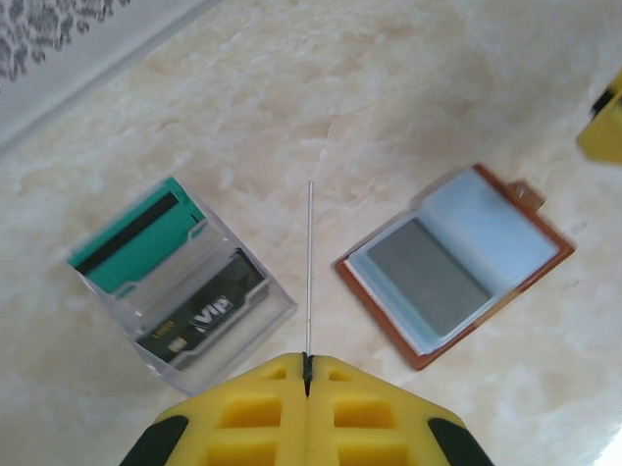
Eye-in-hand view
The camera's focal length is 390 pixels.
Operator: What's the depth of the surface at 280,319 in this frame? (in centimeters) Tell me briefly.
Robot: The surface at 280,319 lies at roughly 30.8 cm from the camera.
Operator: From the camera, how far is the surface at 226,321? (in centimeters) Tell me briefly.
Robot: Along the camera's viewing axis, the surface at 226,321 is 28.0 cm out.
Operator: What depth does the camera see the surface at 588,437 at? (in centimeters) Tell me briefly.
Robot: The camera sees the surface at 588,437 at a depth of 25.1 cm.
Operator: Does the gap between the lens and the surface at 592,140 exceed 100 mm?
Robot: yes
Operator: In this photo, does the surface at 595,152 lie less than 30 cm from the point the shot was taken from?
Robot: yes
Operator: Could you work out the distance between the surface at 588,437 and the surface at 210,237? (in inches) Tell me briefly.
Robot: Going straight from the surface at 588,437 to the surface at 210,237 covers 11.6 in.
